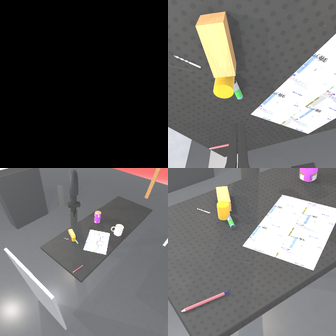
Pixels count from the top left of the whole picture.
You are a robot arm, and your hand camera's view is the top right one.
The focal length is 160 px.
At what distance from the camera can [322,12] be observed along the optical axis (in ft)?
0.834

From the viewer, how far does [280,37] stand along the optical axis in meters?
0.281

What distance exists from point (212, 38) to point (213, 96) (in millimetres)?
178

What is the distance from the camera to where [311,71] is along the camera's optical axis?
339 millimetres

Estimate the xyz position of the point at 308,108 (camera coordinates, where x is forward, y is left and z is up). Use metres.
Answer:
(0.427, -0.143, -0.062)

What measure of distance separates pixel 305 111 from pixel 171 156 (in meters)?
0.612

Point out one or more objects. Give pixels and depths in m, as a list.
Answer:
- cylinder (224, 87): 0.292 m
- pen (219, 146): 0.564 m
- block (217, 43): 0.243 m
- battery (237, 91): 0.353 m

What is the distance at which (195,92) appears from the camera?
37.0 centimetres

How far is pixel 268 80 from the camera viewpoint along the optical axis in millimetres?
352

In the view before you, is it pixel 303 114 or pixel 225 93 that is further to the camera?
pixel 303 114

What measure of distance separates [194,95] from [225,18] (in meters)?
0.209

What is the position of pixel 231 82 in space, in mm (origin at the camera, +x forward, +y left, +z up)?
(302, 38, 2)

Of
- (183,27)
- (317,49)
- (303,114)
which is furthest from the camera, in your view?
(303,114)

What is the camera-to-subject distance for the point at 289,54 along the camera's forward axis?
306mm

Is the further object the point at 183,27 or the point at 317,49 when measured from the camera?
the point at 317,49

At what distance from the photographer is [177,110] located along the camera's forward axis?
0.417 m

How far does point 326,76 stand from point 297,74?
0.205 feet

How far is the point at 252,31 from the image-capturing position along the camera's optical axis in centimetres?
27.0
